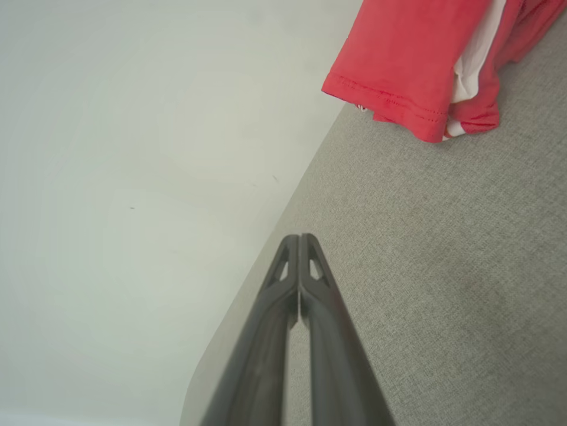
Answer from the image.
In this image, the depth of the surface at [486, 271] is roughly 0.146 m.
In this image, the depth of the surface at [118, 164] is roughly 0.566 m.
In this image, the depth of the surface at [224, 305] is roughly 0.721 m.
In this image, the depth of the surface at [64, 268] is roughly 0.648 m.
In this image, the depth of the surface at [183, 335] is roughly 0.755 m.
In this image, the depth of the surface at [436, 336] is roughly 0.157 m.
